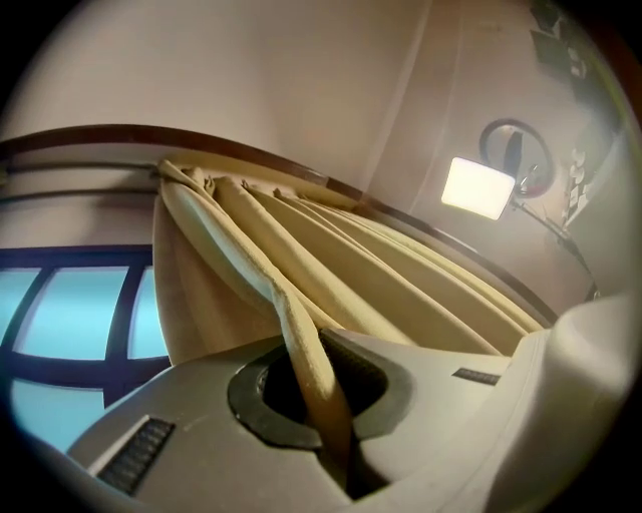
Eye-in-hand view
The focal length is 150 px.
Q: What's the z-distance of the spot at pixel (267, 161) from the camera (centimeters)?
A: Around 52.1 centimeters
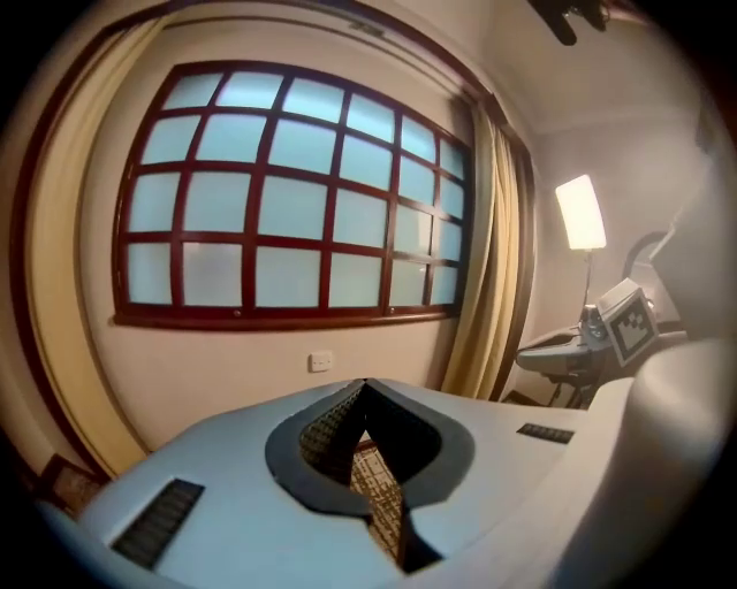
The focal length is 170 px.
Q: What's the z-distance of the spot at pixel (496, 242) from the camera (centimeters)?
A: Around 79.7 centimeters
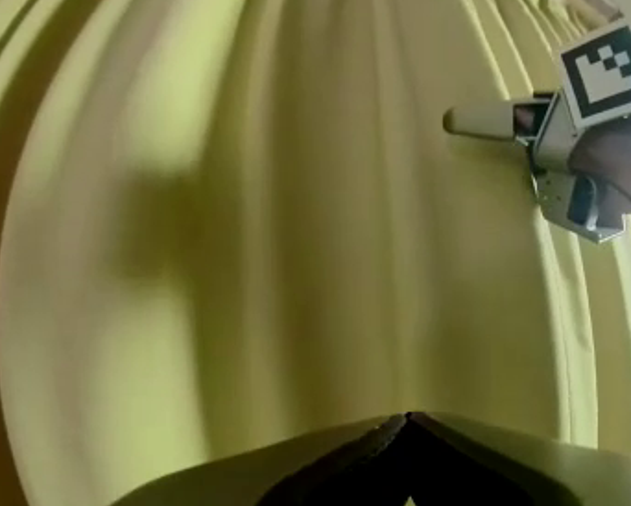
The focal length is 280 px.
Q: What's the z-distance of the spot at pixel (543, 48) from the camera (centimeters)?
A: Around 41.3 centimeters
